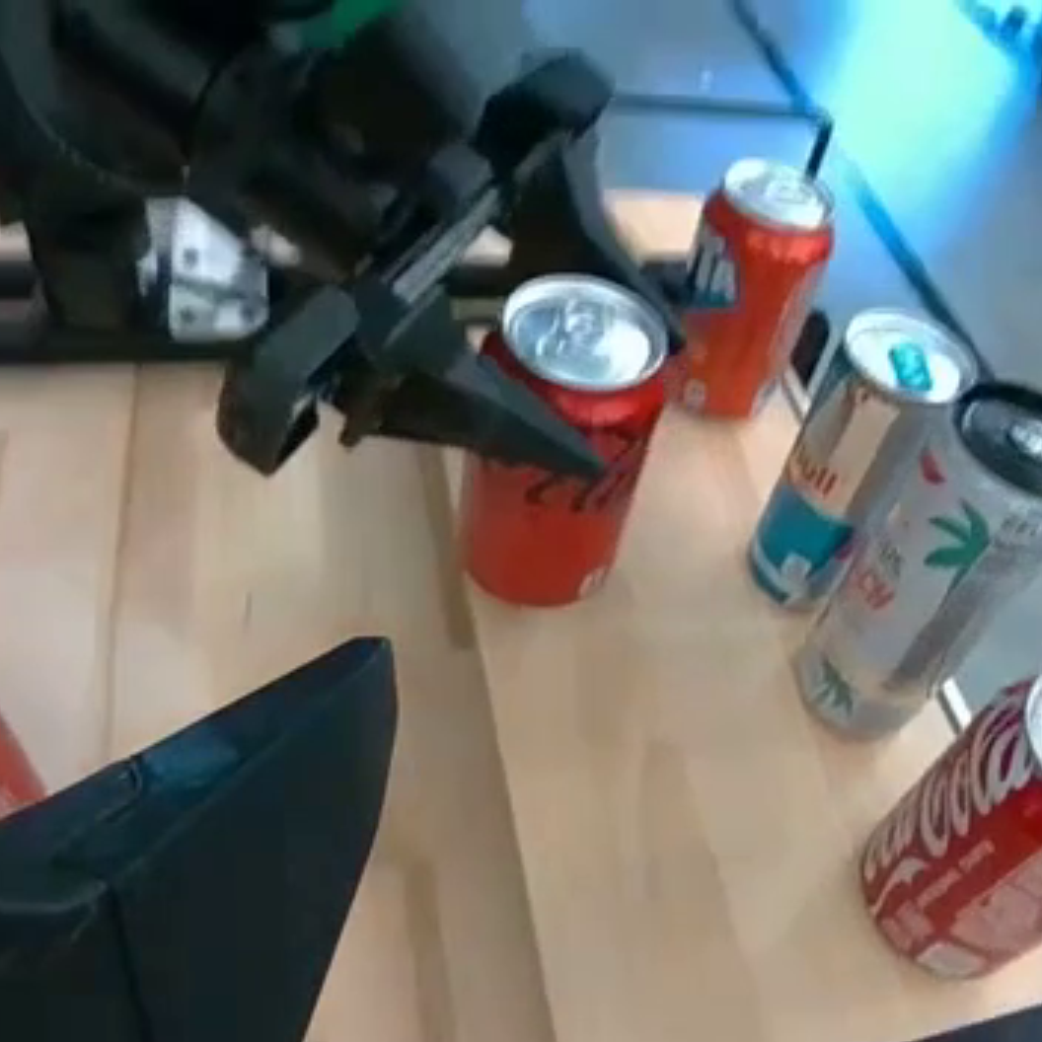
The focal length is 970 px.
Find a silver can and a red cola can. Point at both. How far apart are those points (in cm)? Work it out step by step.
Silver can: pixel (1002, 483), depth: about 29.6 cm
Red cola can: pixel (581, 341), depth: about 31.7 cm
Offset across the image: about 13.9 cm
Depth offset = 31.7 - 29.6 = 2.1 cm
Straight-line distance = sqrt(offset across the image^2 + depth offset^2) = sqrt(13.9^2 + 2.1^2) = 14.1 cm
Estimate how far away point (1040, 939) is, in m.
0.309
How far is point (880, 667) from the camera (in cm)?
36.8
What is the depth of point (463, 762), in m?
0.410
